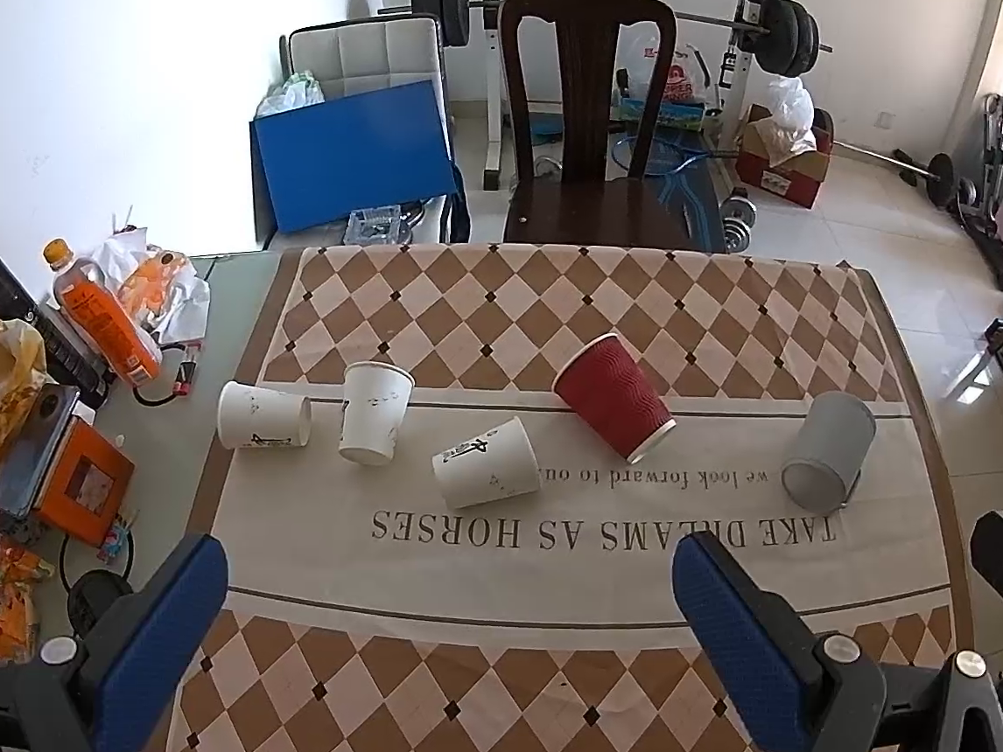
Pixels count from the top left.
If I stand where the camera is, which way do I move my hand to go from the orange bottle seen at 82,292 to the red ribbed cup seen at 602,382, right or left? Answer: right
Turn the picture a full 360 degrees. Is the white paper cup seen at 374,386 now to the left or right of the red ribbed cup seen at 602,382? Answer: left
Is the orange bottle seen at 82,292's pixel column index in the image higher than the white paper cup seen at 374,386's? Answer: no
